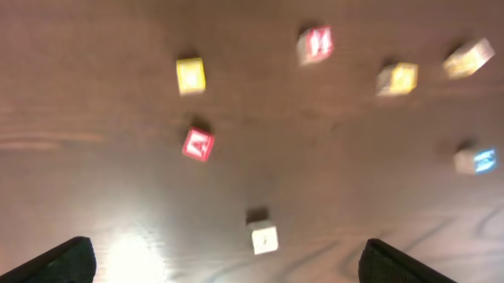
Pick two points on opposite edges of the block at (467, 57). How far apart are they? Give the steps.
Real size ≈ 3.7 cm
Edges: (460, 48), (476, 69)
Apparent size = √((476 − 460)² + (69 − 48)²) = 26 px
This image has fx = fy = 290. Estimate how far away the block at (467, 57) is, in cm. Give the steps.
Distance from the camera = focal length × real size ÷ apparent size = 290 × 3.7 ÷ 26 = 41.3 cm
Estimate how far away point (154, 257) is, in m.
0.365
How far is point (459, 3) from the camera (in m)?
0.412
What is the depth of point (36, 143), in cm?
33.3
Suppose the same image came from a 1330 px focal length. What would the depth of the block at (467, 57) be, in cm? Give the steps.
Distance from the camera = focal length × real size ÷ apparent size = 1330 × 3.7 ÷ 26 = 189.3 cm
